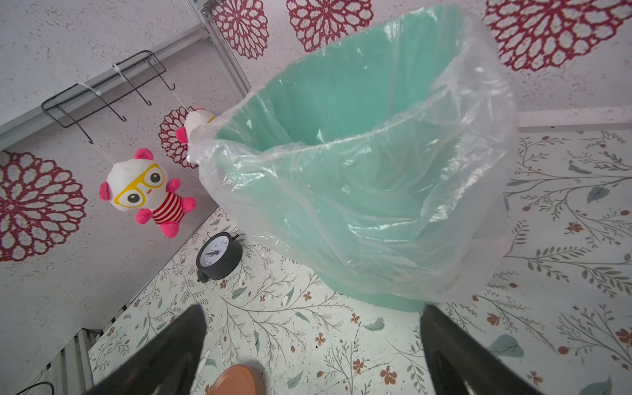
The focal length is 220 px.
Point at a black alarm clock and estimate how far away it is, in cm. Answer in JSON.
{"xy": [218, 259], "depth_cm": 44.3}
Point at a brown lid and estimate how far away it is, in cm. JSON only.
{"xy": [240, 380], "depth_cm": 29.3}
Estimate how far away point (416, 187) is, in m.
0.121
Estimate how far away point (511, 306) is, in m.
0.246
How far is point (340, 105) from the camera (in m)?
0.316
